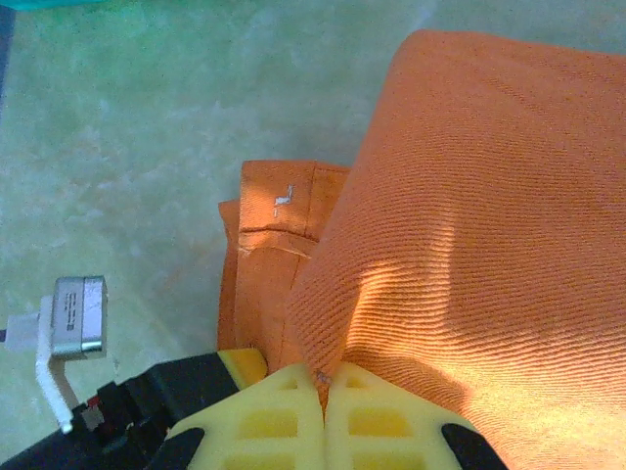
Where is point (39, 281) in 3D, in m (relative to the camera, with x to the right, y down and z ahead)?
(-0.253, 0.042, 0.344)

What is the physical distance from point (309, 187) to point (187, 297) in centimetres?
13.5

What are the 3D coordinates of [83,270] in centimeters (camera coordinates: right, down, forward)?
(-20.1, 3.0, 32.7)

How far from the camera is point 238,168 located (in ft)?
0.927

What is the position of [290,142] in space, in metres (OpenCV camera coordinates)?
(-0.018, -0.066, 0.270)

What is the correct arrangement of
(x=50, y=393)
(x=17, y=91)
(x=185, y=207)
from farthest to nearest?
(x=17, y=91)
(x=185, y=207)
(x=50, y=393)

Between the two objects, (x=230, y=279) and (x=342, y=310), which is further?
(x=230, y=279)

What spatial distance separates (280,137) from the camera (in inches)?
10.73

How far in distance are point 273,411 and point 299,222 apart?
0.168 m

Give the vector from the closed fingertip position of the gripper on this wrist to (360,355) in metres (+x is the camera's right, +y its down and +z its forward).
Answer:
(0.009, -0.006, 0.003)

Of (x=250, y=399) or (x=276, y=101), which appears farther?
(x=276, y=101)

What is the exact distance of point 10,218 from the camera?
36.2cm

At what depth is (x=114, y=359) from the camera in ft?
1.020

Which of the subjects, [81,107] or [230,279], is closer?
[230,279]

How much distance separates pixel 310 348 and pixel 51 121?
0.385 m

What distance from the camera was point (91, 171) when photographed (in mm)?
330

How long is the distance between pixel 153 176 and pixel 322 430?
29.0 centimetres

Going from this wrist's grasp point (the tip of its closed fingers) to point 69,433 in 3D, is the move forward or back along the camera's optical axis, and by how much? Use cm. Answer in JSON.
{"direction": "forward", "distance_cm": 7.8}

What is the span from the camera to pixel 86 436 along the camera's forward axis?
167 millimetres

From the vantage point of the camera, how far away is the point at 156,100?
1.018 feet

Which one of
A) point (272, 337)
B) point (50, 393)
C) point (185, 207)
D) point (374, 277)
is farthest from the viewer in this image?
point (185, 207)

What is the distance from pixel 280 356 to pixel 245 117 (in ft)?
0.565

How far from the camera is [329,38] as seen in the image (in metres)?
0.264

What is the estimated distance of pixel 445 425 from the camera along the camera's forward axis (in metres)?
0.063

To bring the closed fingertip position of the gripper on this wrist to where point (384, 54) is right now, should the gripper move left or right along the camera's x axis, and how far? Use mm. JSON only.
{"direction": "right", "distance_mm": 44}

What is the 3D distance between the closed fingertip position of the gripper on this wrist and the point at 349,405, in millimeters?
24
